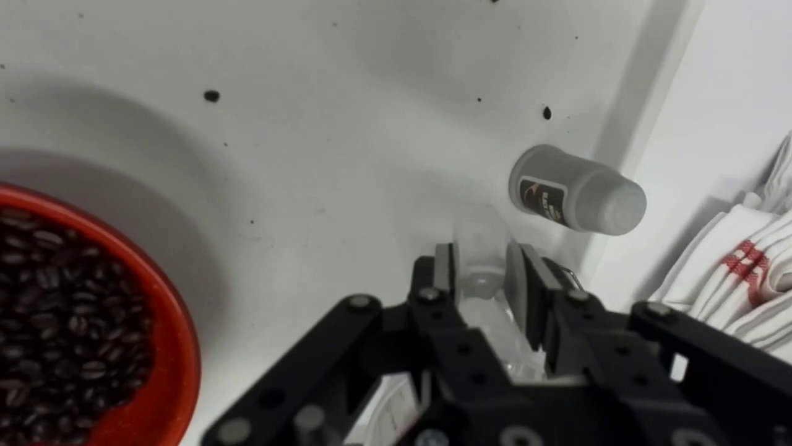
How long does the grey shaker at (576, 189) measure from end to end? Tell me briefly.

A ruler laid along the grey shaker at (576, 189) would read about 80 mm.

